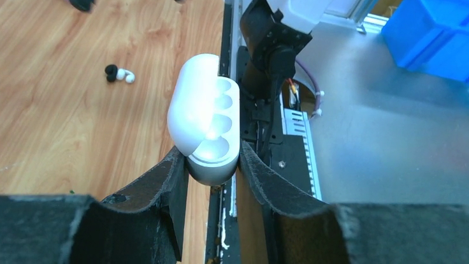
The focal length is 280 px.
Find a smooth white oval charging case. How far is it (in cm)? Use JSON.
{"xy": [204, 104], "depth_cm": 11.0}
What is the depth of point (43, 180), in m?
0.30
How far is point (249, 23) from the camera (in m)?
0.35
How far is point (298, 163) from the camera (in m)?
0.38
